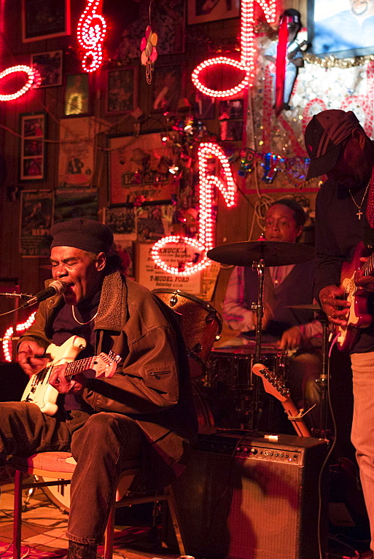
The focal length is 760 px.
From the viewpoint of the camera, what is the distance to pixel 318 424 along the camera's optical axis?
14.9 feet

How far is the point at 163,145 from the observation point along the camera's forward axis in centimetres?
643

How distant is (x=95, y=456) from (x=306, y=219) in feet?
9.84

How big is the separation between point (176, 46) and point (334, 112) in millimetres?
3314

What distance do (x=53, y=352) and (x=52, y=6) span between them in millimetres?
4590

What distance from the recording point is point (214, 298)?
6120 mm

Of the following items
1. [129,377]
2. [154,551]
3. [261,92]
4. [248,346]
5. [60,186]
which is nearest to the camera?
[129,377]

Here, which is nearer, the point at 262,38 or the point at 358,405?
the point at 358,405

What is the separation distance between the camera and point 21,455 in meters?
3.55

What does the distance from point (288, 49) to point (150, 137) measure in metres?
1.41

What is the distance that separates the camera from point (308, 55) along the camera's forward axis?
5.76 m

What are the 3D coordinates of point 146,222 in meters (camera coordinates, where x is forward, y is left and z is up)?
(6.51, 0.34, 0.49)

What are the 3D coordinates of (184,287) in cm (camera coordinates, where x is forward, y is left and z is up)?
(628, 2, -7)

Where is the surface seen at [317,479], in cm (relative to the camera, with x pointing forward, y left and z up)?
(373, -64, -97)

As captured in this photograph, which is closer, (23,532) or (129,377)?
(129,377)

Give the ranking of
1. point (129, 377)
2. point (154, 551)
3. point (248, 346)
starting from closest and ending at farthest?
point (129, 377)
point (154, 551)
point (248, 346)

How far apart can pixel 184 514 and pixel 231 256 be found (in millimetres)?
1539

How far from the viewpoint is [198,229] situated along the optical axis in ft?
20.4

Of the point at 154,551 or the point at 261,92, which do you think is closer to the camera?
the point at 154,551

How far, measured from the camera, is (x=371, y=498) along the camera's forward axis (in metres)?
3.28

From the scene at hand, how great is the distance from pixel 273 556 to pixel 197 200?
10.8 feet

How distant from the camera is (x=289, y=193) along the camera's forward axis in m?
5.85

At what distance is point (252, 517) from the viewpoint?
373cm
